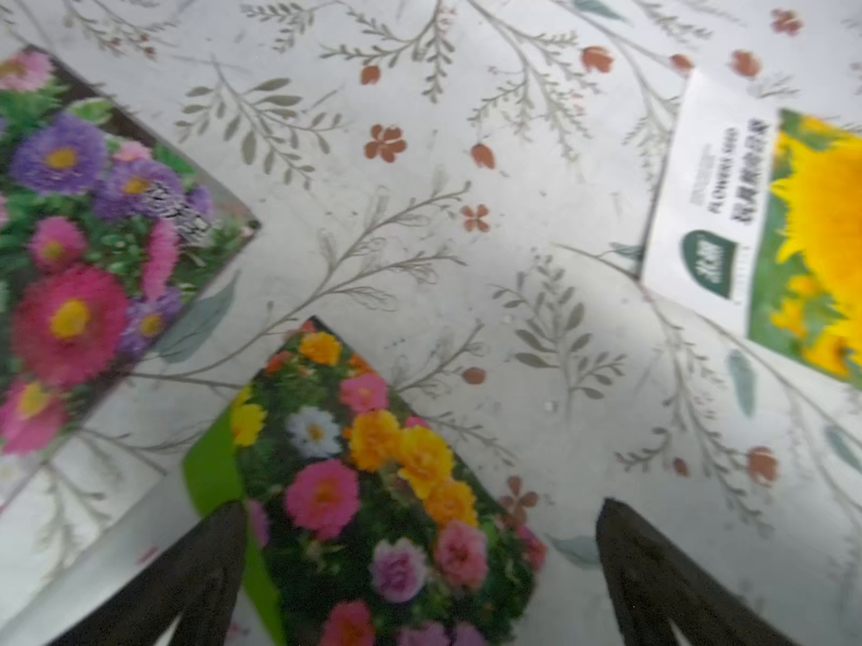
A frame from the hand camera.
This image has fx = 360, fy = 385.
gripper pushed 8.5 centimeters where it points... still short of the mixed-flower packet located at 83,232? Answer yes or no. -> no
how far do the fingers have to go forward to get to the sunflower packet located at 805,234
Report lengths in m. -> Around 0.089 meters to go.
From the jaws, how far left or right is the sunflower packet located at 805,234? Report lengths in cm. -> Probably 15.8 centimeters to the right.
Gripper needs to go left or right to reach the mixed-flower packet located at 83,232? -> The answer is left.
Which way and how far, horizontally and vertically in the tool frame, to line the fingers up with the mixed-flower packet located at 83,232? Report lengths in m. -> It's 0.116 meters to the left and 0.057 meters up.
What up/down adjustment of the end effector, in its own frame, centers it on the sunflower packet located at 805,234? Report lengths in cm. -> For the arm to point straight at the sunflower packet located at 805,234, its up/down shift in the gripper frame is 4.9 centimeters up.
